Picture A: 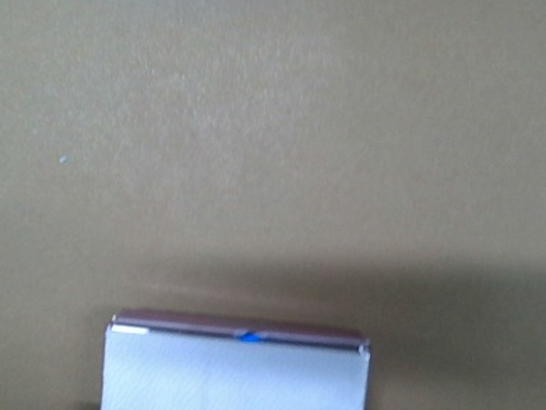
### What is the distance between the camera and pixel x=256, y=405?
14.9 cm

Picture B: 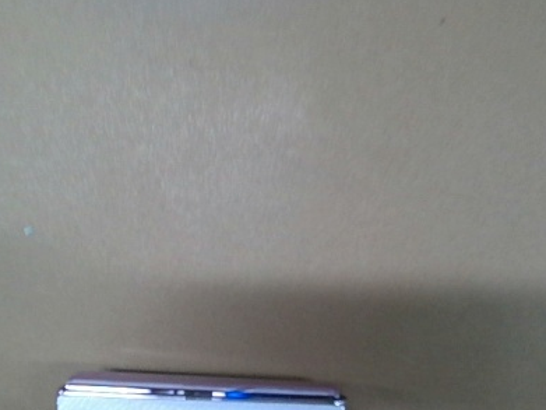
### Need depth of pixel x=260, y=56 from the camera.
15.6 cm

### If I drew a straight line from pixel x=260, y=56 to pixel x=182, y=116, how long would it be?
2.8 cm

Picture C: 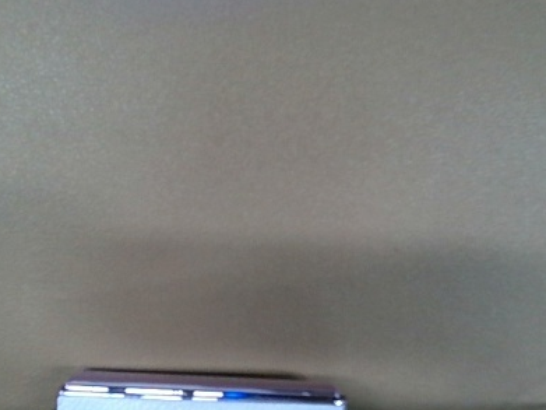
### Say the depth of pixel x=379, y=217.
15.6 cm

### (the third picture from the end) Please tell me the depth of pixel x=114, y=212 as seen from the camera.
16.3 cm

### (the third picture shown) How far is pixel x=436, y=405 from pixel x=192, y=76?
11.9 cm

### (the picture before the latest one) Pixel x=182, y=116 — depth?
15.6 cm

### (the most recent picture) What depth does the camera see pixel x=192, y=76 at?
14.9 cm

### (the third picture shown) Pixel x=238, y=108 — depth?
15.0 cm

